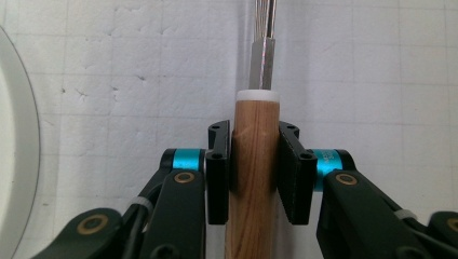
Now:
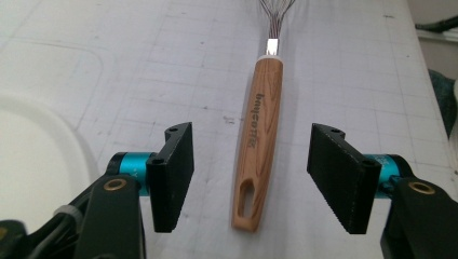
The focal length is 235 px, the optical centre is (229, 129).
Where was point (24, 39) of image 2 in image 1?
out of view
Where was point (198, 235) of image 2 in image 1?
[161, 99]
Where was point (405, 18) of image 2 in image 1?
out of view
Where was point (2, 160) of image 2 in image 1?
out of view
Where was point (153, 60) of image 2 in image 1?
out of view
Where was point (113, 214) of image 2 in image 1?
on the gripper
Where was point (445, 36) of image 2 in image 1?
out of view
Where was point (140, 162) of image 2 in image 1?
on the gripper
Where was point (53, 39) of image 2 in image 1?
out of view
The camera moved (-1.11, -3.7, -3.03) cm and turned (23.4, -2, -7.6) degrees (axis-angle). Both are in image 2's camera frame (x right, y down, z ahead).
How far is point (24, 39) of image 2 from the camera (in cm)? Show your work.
Match in image 1: out of view, so can't triangulate
Estimated depth ≈ 21.6 cm
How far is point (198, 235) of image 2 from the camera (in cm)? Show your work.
Match in image 1: (161, 99)
Lens distortion: small
With the camera's turn undone = (161, 99) rotated by (-23.4, 2, 7.6) degrees = (166, 188)
Disparity in y = 188 - 235 = -47 px
Pixels from centre = 188 - 129 = 59 px
Depth = (focal length · move down - pixels from centre · move ahead) / disparity = (235 · (-3.7) - 59 · (-3.03)) / (-47) = (-869.5 - (-178.77)) / (-47) = -690.73 / (-47) = 14.7 cm
